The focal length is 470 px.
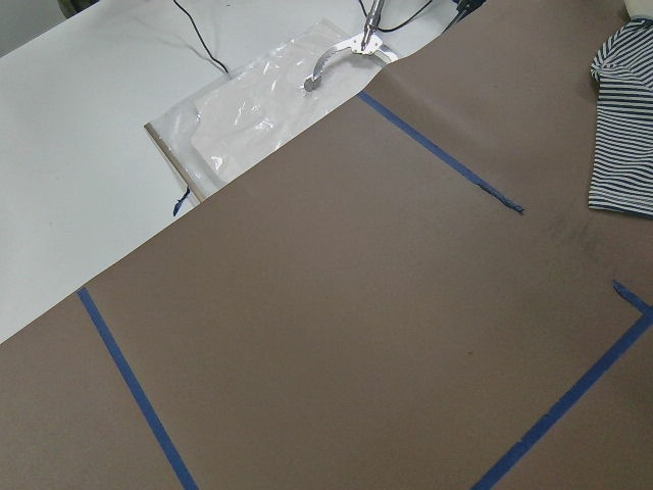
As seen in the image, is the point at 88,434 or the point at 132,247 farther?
the point at 132,247

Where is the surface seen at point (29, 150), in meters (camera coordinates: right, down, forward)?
(-0.502, -0.164, 0.797)

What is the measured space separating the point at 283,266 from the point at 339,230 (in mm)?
72

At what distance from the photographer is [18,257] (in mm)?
692

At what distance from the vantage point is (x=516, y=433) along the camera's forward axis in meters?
0.392

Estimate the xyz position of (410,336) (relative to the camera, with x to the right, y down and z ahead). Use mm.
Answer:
(78, 83, 444)

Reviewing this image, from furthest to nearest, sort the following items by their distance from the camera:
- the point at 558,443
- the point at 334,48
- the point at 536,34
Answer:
the point at 334,48 > the point at 536,34 > the point at 558,443

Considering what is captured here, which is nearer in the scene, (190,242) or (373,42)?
(190,242)

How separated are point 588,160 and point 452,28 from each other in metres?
0.263

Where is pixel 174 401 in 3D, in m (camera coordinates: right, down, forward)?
(-0.143, 0.144, 0.445)

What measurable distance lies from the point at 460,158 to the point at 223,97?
43.3cm

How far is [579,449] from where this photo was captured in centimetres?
38.0

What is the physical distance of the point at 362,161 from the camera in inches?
21.64

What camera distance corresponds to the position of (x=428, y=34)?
796mm

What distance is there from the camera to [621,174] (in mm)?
493

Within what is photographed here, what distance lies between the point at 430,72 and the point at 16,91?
0.764 m

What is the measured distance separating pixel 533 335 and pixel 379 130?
28.9 cm

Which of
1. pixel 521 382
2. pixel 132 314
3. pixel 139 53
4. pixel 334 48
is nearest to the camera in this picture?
pixel 521 382

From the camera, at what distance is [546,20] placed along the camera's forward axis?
62.1cm

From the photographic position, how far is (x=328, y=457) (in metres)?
0.404

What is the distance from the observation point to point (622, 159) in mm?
504

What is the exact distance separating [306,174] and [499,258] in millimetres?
232
